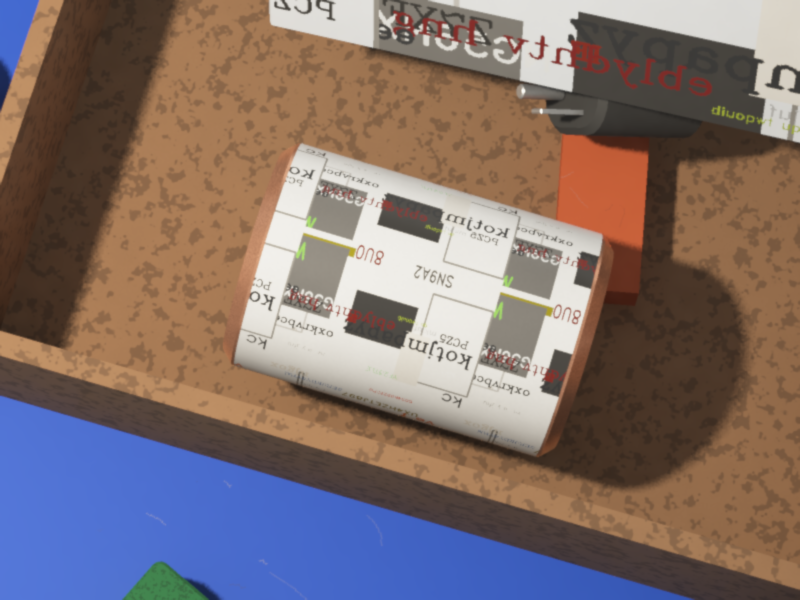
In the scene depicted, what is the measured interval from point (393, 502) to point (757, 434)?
0.408 ft

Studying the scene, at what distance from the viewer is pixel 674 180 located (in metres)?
0.997

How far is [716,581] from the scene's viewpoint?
92.0 cm

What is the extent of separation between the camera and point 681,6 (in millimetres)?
888

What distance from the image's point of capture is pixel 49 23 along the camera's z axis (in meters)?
0.935

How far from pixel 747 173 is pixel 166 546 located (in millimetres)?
233

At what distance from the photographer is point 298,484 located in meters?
0.975

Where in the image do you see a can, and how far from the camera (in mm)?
(418, 300), 900 mm

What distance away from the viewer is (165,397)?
0.906m

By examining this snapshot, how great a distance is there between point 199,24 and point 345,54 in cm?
5.1

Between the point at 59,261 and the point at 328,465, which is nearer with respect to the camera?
the point at 328,465

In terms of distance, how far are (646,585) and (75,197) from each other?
0.762 feet

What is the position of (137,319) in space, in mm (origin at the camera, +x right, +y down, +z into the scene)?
(-88, 7, 986)

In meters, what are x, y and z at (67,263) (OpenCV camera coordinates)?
(-0.112, -0.012, 0.990)

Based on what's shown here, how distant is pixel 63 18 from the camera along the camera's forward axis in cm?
94.4

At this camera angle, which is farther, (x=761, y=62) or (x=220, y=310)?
(x=220, y=310)

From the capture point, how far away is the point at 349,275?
900 mm
